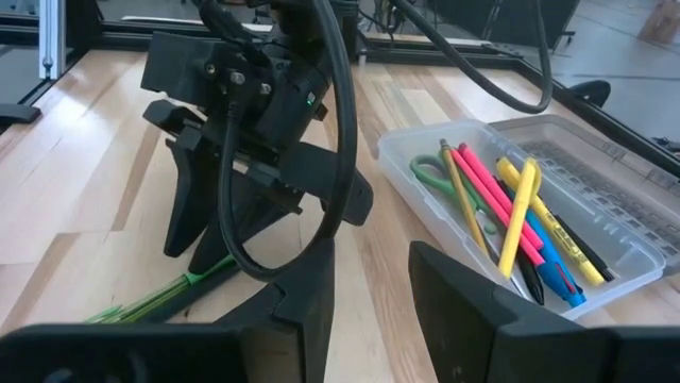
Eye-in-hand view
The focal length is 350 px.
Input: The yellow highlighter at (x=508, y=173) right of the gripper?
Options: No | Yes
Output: Yes
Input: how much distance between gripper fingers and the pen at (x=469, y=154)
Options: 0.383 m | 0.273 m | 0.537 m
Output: 0.273 m
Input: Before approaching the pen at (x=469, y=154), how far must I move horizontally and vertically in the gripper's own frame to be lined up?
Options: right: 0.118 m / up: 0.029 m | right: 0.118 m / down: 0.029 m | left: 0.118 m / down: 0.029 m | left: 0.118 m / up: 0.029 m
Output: right: 0.118 m / down: 0.029 m
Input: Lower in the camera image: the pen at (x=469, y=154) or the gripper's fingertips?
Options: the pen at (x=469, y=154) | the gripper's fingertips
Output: the gripper's fingertips
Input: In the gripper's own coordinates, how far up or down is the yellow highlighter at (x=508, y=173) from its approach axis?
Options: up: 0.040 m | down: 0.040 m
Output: down: 0.040 m
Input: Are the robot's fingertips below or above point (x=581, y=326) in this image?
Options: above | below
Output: above
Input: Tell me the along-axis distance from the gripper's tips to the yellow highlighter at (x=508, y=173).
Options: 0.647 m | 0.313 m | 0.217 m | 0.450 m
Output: 0.217 m
